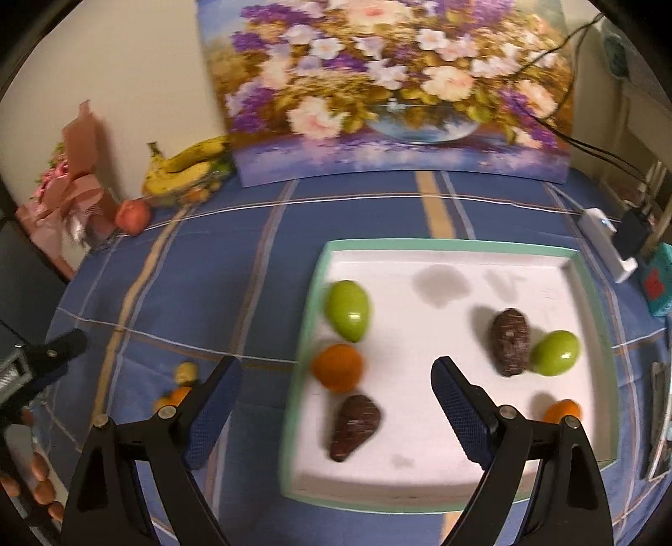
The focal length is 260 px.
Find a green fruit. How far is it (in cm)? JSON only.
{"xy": [349, 310], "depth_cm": 20.4}
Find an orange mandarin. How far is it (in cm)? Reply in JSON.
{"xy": [337, 368], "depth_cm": 18.0}
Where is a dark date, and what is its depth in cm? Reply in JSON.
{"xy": [355, 426], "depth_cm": 15.8}
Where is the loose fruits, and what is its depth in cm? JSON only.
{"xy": [185, 372], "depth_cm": 21.3}
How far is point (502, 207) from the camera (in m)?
0.284
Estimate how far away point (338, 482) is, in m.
0.156
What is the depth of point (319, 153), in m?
0.360
